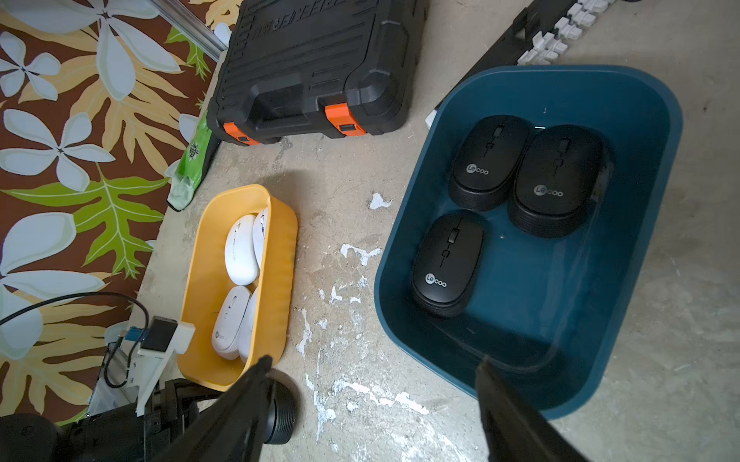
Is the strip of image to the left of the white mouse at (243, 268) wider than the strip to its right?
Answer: No
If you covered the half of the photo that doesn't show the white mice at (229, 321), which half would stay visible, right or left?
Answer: Left
